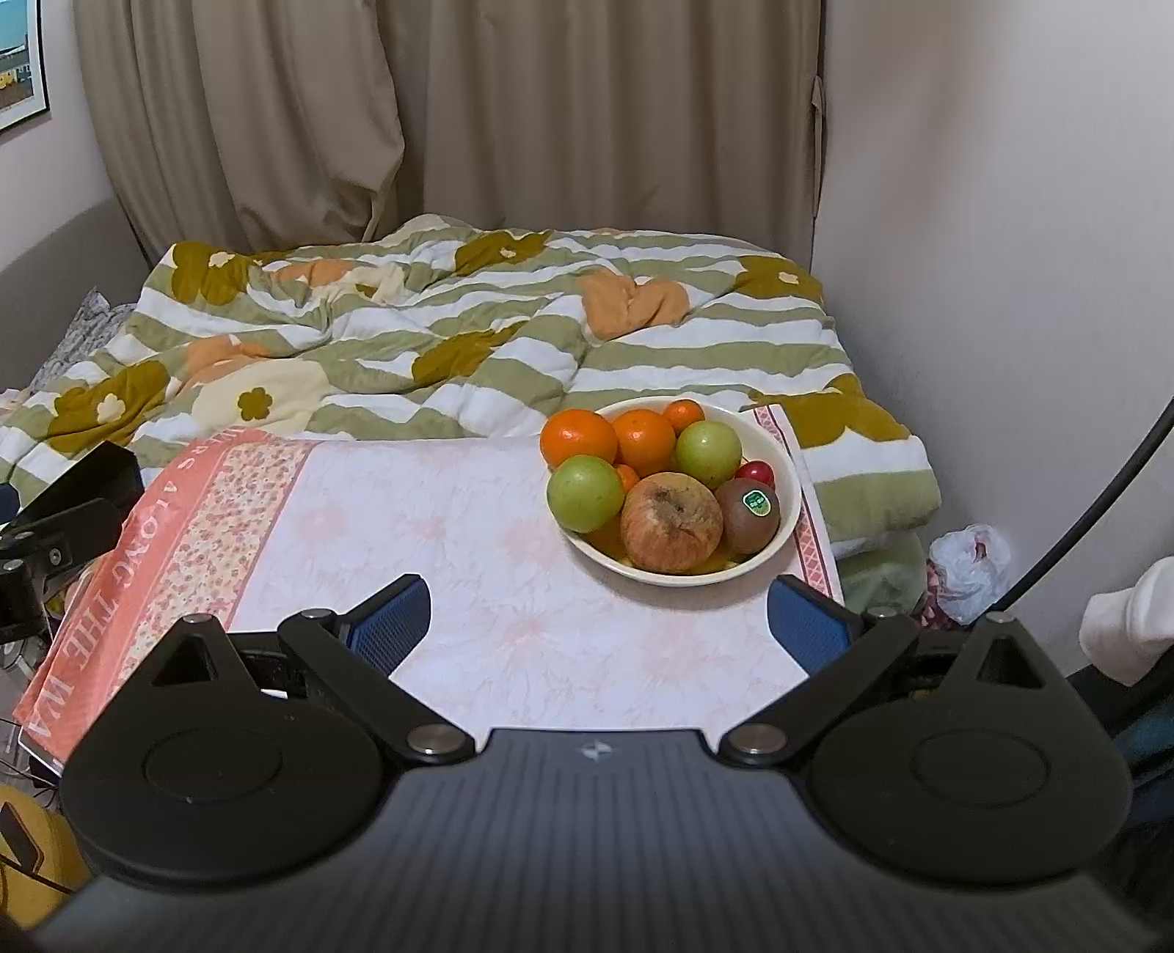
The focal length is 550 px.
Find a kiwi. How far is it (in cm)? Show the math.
Pixel: (748, 504)
Edges: (742, 478), (758, 552)
Apparent size = √((758 - 742)² + (552 - 478)²) = 76 px
Actual size ≈ 5.7 cm
Distance = focal length × actual size / apparent size = 550 × 5.7 / 76 = 41.2 cm
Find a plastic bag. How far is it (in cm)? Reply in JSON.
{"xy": [972, 561], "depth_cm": 68.8}
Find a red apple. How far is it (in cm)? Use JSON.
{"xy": [760, 471], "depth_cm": 43.2}
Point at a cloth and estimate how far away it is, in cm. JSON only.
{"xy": [250, 124], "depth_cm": 107.0}
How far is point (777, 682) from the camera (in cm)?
33.2
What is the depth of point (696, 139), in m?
1.288
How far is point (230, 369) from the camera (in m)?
0.888
